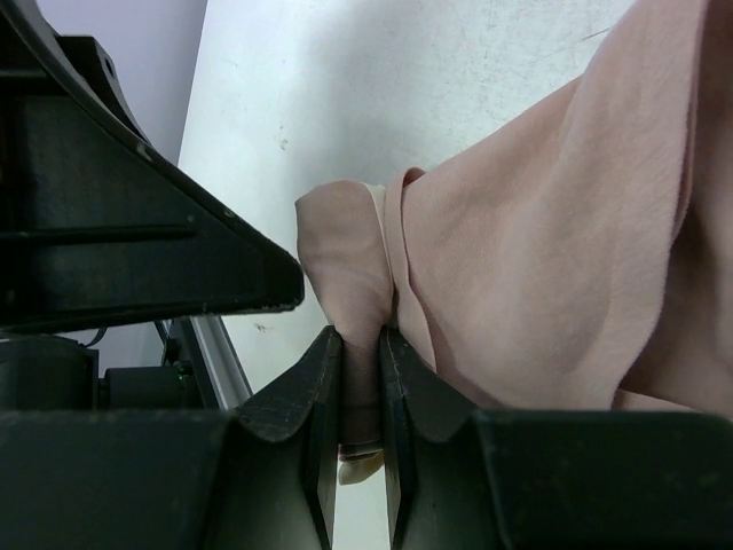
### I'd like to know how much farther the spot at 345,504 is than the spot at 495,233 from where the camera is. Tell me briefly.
The spot at 345,504 sits deeper in the scene than the spot at 495,233, by 2.2 inches.

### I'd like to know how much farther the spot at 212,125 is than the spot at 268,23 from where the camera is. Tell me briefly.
The spot at 212,125 sits deeper in the scene than the spot at 268,23, by 3.8 inches.

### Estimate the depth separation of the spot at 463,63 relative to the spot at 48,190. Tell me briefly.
Depth-wise, the spot at 463,63 exceeds the spot at 48,190 by 0.9 inches.

